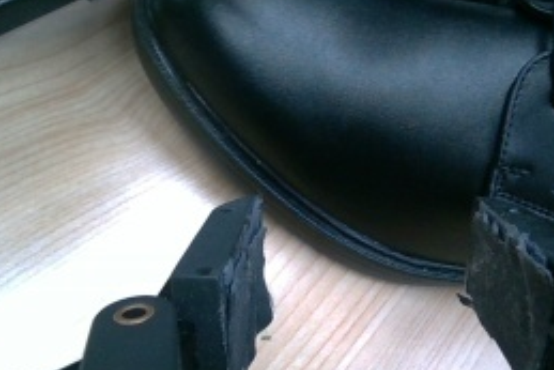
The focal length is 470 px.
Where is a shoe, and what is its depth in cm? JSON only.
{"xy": [398, 103], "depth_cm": 15.1}
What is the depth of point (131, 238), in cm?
15.9
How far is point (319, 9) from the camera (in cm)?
15.8
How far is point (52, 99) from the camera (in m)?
0.167
